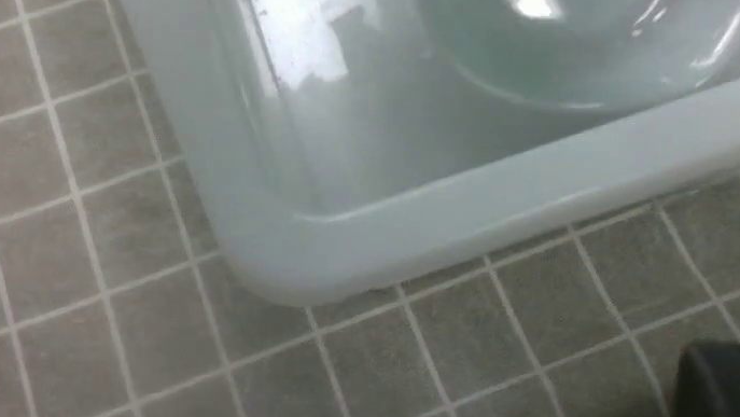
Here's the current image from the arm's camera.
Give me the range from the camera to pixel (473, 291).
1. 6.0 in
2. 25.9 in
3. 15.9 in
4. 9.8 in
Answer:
3. 15.9 in
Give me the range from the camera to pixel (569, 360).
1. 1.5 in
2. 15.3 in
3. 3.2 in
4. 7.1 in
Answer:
2. 15.3 in
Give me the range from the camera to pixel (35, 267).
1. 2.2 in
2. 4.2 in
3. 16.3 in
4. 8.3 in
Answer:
3. 16.3 in
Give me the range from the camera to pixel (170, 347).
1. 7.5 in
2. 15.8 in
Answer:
2. 15.8 in
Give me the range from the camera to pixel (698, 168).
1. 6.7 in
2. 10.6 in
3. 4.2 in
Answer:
2. 10.6 in
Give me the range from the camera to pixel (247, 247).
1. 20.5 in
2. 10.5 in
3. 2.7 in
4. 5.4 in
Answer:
2. 10.5 in
